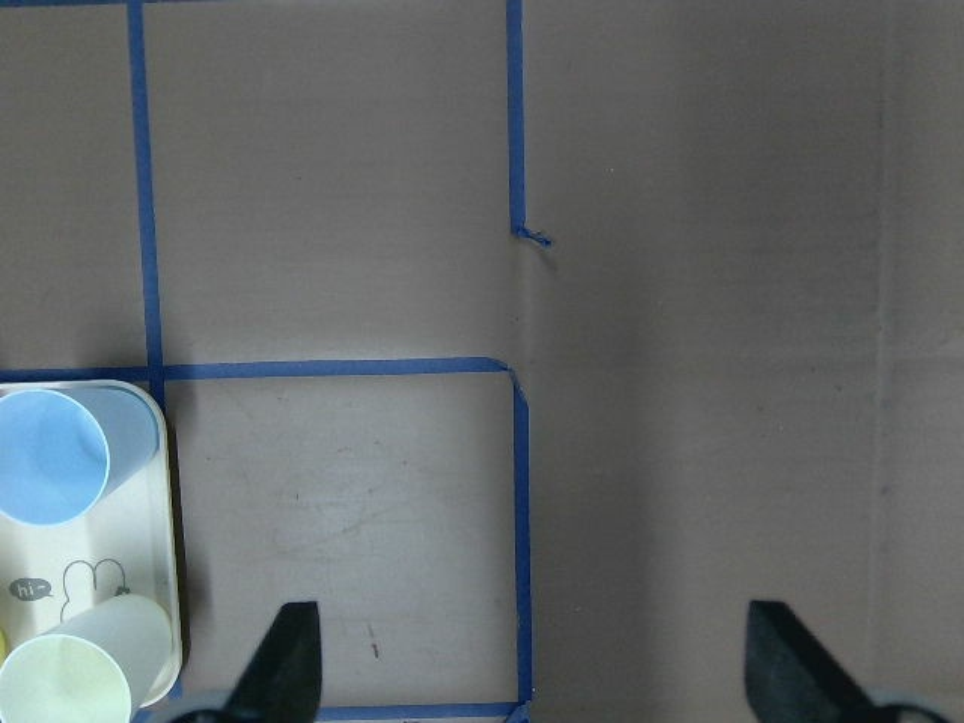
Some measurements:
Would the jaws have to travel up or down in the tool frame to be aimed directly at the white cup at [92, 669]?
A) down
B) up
A
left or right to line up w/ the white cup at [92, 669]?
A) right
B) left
B
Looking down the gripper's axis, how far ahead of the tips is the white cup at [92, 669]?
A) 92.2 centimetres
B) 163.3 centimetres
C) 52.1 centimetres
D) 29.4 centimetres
D
